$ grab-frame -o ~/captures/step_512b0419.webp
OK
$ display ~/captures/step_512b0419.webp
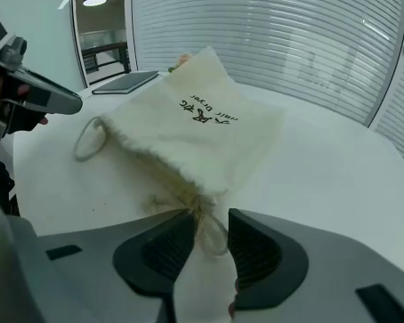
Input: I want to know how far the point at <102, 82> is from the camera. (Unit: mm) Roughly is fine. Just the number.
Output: 423
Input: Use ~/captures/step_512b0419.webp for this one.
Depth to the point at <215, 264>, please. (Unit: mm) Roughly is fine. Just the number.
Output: 93
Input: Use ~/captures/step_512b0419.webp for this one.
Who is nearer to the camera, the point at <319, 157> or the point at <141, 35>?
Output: point at <319, 157>
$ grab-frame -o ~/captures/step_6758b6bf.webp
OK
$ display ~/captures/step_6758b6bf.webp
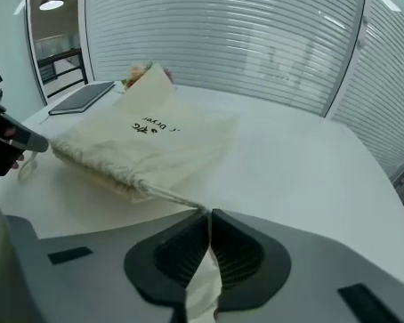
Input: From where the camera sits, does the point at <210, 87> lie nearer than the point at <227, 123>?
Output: Nope.
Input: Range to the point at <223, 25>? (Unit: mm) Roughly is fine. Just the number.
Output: 285
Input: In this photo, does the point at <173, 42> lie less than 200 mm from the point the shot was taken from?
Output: Nope.
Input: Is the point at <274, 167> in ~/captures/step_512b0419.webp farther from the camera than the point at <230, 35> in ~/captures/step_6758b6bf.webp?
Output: Nope.
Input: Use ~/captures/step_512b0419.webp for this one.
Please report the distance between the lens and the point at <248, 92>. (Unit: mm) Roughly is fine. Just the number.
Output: 352
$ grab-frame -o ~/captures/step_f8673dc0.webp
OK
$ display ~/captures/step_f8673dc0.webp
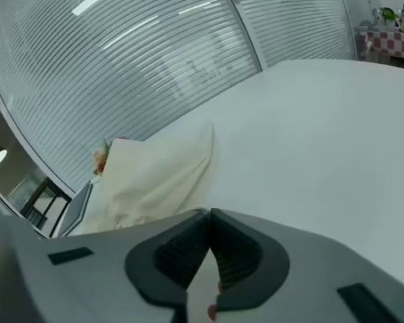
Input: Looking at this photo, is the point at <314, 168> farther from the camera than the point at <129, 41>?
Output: Nope.
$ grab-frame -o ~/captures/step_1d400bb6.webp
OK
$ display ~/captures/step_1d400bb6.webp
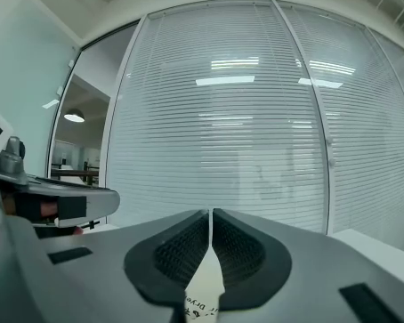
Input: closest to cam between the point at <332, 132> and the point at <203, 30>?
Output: point at <332, 132>
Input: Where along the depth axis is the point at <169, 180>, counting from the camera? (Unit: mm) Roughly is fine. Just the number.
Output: 583
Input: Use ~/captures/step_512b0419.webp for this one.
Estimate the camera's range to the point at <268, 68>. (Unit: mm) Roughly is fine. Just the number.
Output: 354
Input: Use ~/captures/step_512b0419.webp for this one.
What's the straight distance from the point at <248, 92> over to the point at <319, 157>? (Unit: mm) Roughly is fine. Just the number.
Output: 273
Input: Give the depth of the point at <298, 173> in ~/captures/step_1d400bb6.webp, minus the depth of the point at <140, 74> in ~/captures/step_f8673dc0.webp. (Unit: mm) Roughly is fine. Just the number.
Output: 88
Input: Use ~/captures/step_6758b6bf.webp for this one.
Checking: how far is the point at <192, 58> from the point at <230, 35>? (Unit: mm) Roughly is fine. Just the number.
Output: 149
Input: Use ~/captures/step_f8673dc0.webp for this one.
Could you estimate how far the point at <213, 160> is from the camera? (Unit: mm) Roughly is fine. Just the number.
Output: 209
